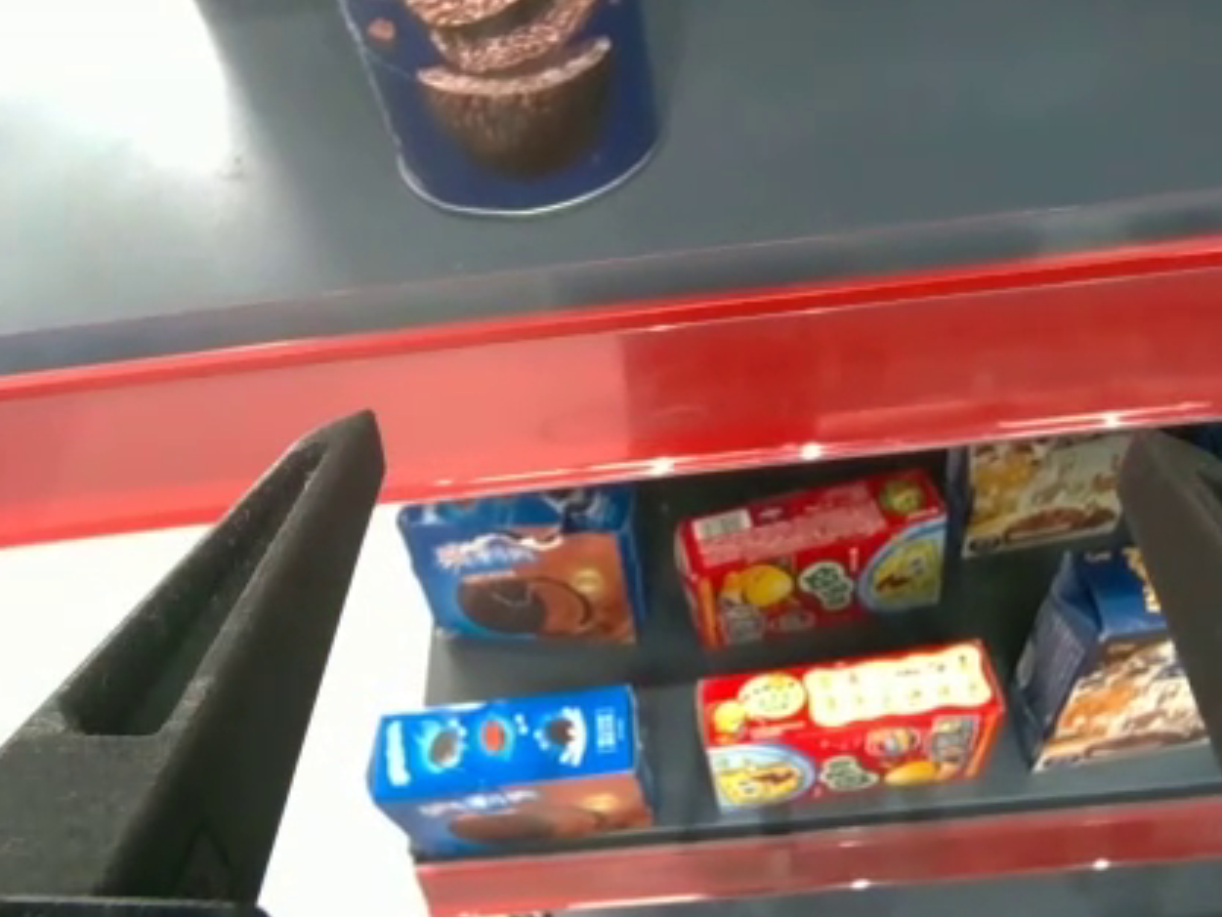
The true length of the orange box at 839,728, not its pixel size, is 15.2 centimetres.
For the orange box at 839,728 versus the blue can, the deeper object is the orange box.
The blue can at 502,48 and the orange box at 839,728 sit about 37.2 centimetres from each other.
